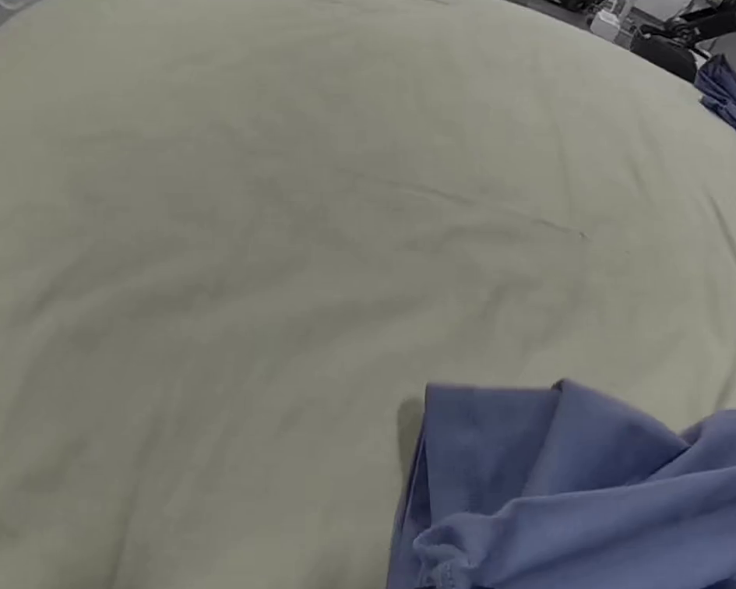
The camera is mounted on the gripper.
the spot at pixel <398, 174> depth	301 millimetres
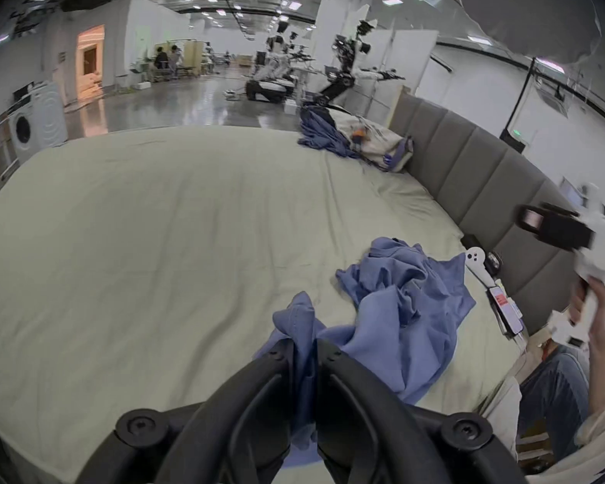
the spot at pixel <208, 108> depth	2666 millimetres
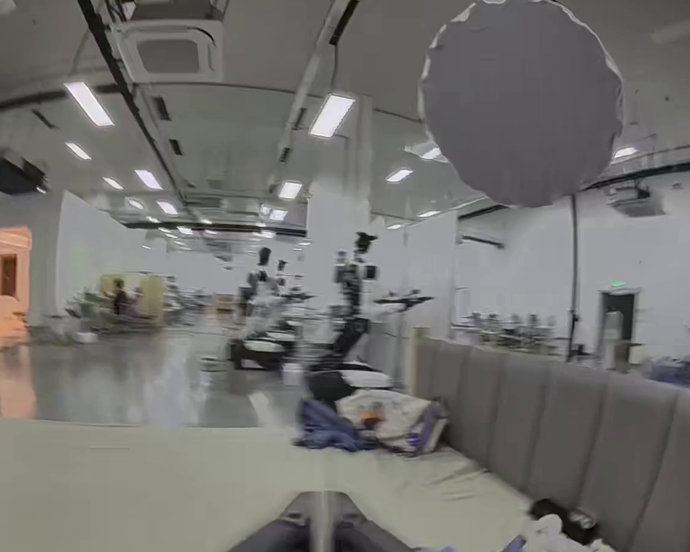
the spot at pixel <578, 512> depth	514 millimetres
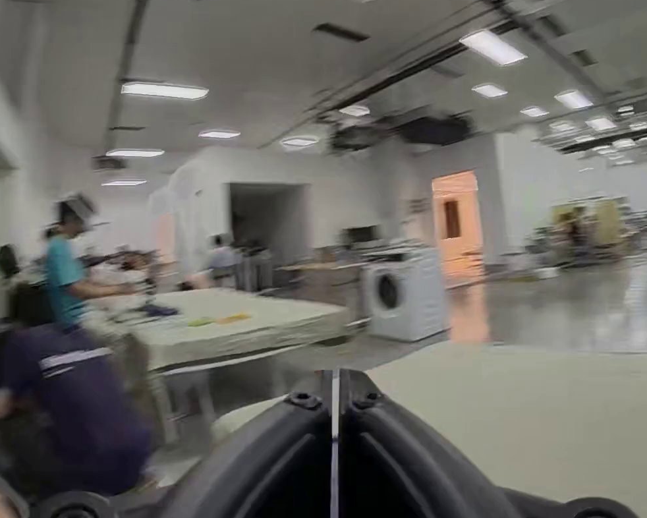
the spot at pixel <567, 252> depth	6189 millimetres
